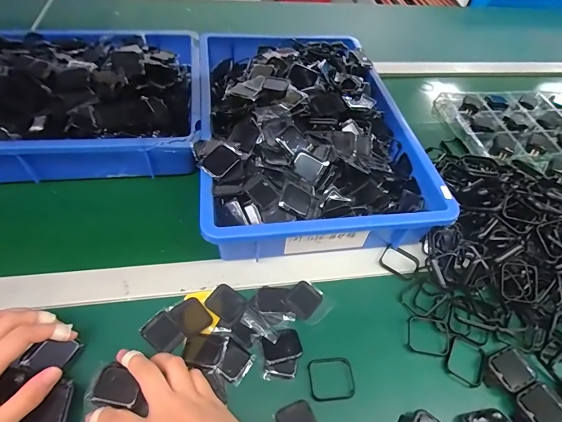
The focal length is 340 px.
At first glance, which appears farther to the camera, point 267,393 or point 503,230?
point 503,230

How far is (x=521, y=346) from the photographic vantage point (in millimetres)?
373

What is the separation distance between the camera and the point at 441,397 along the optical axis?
33.9 centimetres

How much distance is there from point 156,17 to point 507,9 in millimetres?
1047

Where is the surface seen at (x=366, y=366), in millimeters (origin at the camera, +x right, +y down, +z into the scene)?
(87, 159, 349)

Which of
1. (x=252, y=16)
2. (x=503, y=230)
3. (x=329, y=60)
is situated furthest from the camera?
(x=252, y=16)

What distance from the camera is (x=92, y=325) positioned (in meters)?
0.359

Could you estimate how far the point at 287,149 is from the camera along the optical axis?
42.4cm

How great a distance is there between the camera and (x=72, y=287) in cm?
37.3

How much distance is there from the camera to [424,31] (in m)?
1.166

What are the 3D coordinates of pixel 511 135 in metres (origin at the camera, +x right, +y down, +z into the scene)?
(0.399, -0.131, 0.589)

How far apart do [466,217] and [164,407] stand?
1.324ft

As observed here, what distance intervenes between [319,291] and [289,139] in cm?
18.7

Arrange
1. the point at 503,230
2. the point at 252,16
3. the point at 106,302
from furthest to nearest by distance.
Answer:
1. the point at 252,16
2. the point at 503,230
3. the point at 106,302

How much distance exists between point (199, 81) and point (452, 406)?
51.0cm

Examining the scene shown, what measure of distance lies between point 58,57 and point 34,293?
1.083 feet

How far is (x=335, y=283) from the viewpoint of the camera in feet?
1.322

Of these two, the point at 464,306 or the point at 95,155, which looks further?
the point at 95,155

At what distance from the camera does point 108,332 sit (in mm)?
350

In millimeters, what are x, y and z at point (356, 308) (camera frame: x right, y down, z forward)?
(85, 109, 384)

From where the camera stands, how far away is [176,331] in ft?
1.160

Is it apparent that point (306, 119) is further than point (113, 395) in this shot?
Yes
